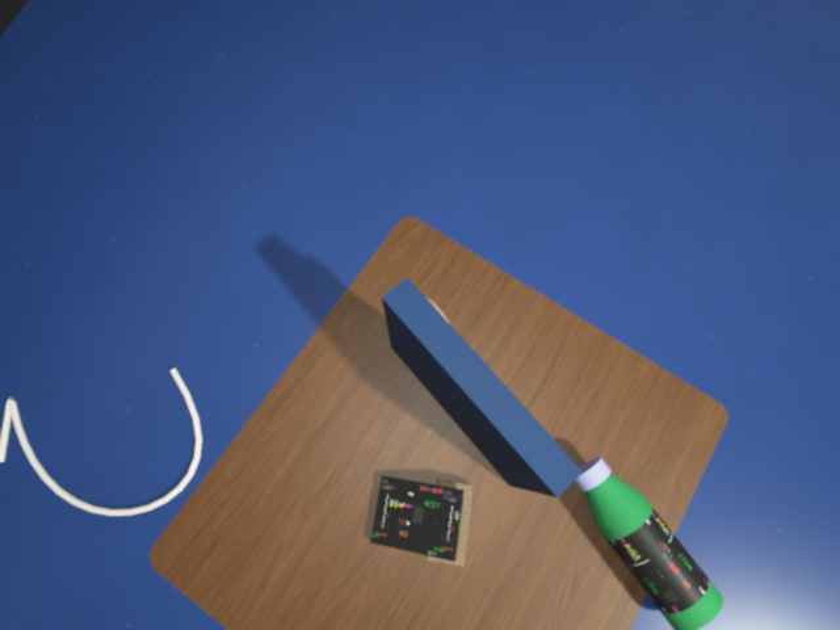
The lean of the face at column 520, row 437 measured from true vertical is 90 deg.
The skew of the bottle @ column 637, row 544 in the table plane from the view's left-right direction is 55 deg.
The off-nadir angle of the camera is 17 deg.
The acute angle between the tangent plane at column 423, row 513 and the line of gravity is 72 deg.
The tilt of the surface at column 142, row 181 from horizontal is 0 deg.
